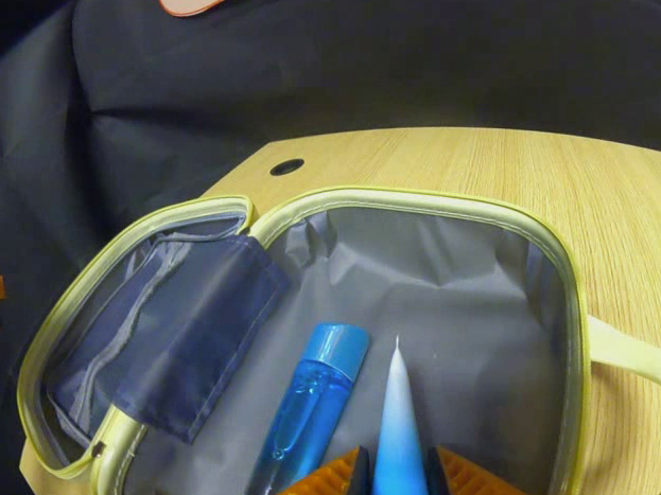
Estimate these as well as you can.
What's the camera's distance to pixel (x=262, y=204)? Use a full sentence.
The distance between the camera and pixel (x=262, y=204) comes out to 438mm.
Is pixel (x=398, y=465) out past 200mm from the camera?
No
Where along the depth axis is pixel (x=446, y=276), counting from the camera? Use a full sentence.
In camera coordinates, pixel (x=446, y=276) has a depth of 233mm.
Checking: how far is pixel (x=235, y=103) from my camera right now? Use a full sentence.
In this image, the depth of pixel (x=235, y=103) is roughly 547mm.
Next: pixel (x=265, y=456) or pixel (x=412, y=235), which is closer to the camera? Use a full sentence.
Of the two, pixel (x=265, y=456) and pixel (x=412, y=235), the one nearest the camera is pixel (x=265, y=456).
I'd like the distance from the camera to pixel (x=650, y=419). Use a full sentence.
The distance between the camera and pixel (x=650, y=419) comes out to 106mm.
